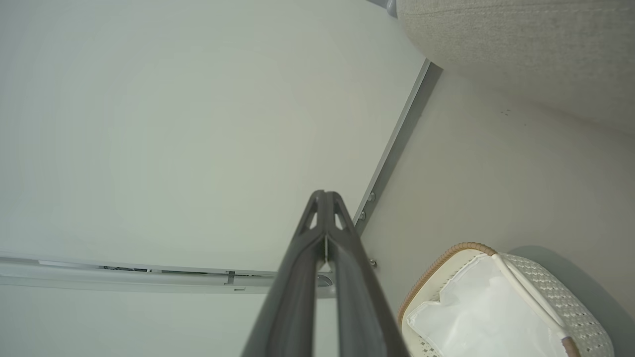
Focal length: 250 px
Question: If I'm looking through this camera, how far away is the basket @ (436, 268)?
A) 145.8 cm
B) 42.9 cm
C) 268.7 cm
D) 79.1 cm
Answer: B) 42.9 cm

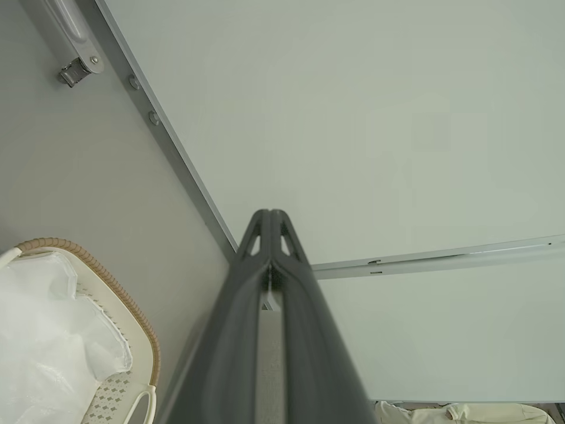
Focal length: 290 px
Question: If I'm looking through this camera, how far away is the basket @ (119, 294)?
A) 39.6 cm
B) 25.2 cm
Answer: A) 39.6 cm

